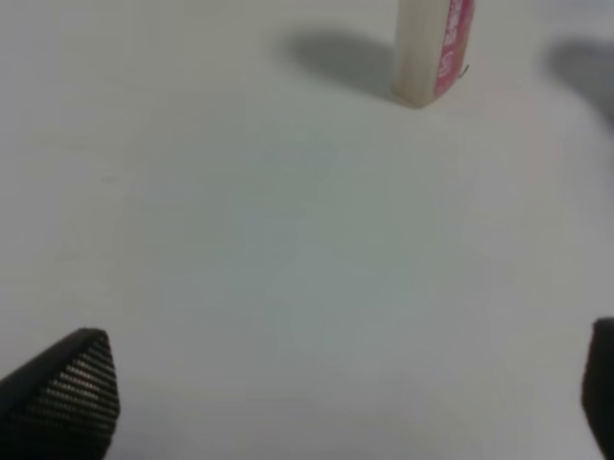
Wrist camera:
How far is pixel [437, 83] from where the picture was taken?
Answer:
0.459 meters
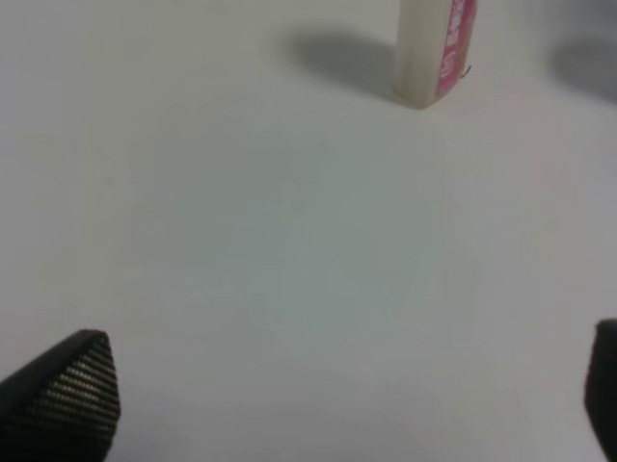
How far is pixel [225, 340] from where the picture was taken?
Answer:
0.348 meters
